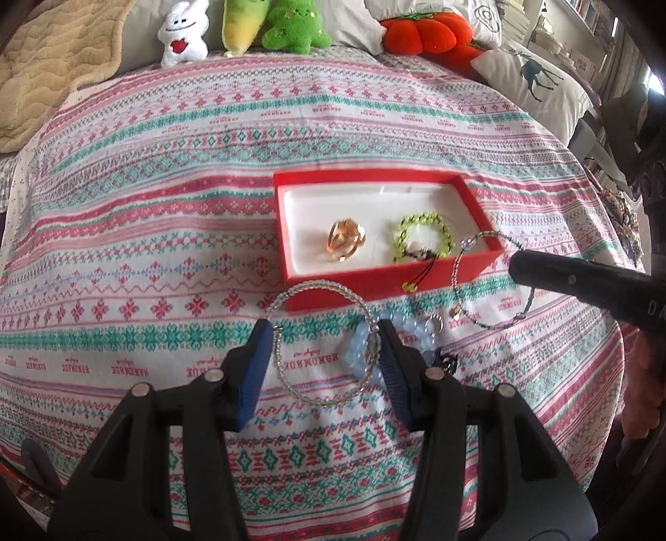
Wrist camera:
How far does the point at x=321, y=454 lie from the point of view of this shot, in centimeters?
About 13.3 centimeters.
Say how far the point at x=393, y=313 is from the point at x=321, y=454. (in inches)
4.8 inches or so.
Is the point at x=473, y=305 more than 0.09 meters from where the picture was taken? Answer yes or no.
yes
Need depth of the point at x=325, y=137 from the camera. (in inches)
Around 10.5 inches.
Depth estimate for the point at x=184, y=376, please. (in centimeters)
Around 14.4 centimeters.
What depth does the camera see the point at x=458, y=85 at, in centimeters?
The depth is 36.8 centimeters.
